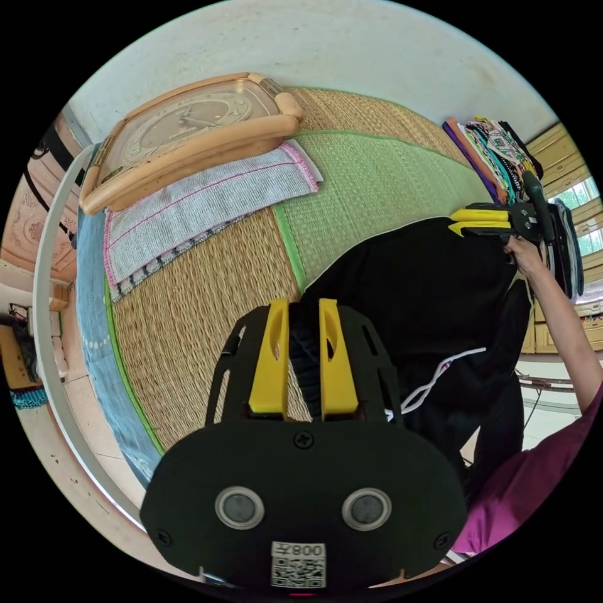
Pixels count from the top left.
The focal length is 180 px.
which is deeper the spot at (391, 202) or the spot at (162, 245)
Format: JSON

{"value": "spot at (391, 202)"}

which is deeper the spot at (370, 197) or the spot at (196, 394)
Format: JSON

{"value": "spot at (370, 197)"}

which is deeper the spot at (221, 295) or the spot at (350, 210)
Format: JSON

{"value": "spot at (350, 210)"}

i need the depth for the spot at (259, 290)
In centimetres, please. Format: JSON

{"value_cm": 23.4}

If you stretched a string from the spot at (259, 290) straight to the spot at (391, 202), how long would it be (centimetres)? Format: JSON

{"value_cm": 30.5}

Distance from the spot at (221, 295) to the spot at (196, 394) (centimetres)? Format: JSON

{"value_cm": 14.5}

